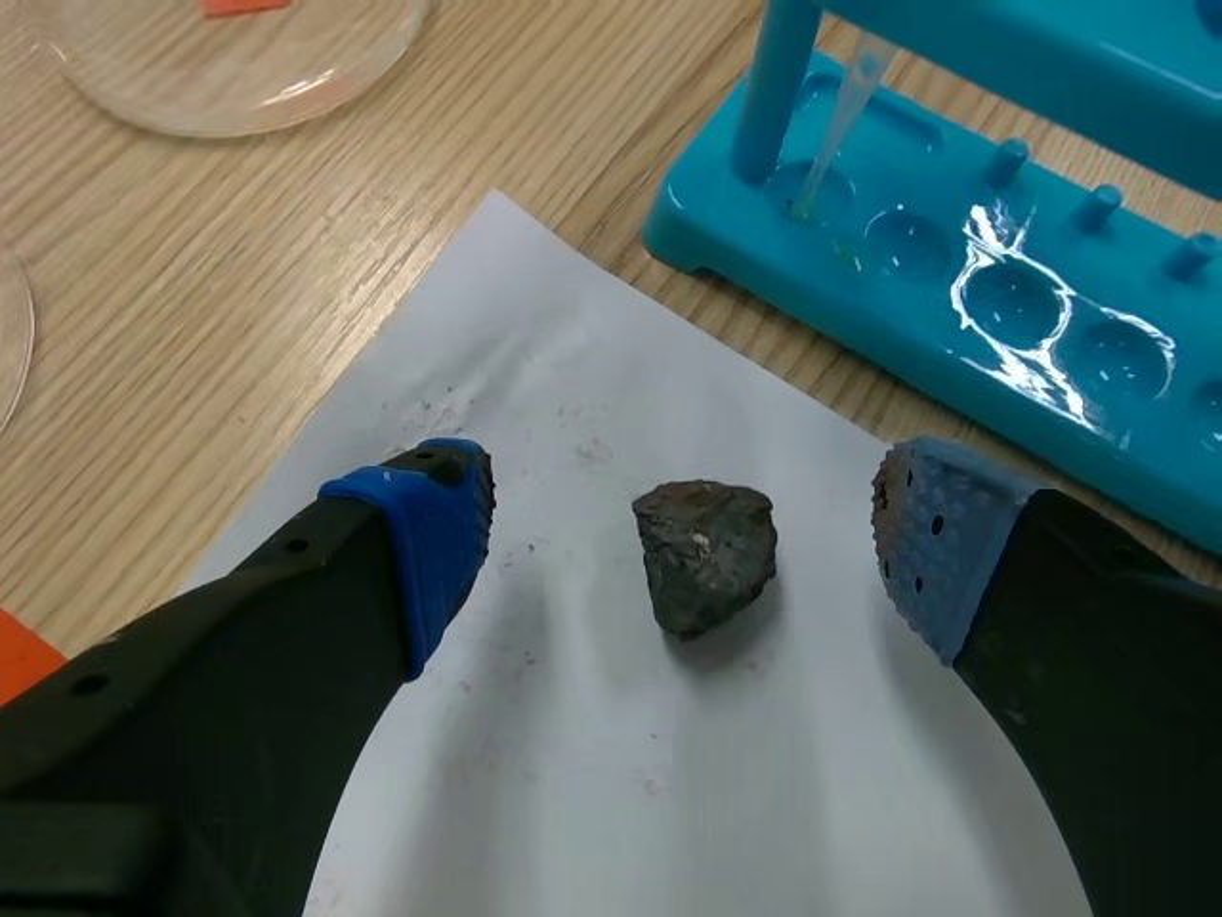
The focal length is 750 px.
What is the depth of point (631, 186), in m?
0.164
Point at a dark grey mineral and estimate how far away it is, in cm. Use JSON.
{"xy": [705, 553], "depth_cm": 12.4}
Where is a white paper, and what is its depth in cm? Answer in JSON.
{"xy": [573, 767], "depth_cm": 12.3}
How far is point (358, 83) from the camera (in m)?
0.171
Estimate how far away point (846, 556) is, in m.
0.136
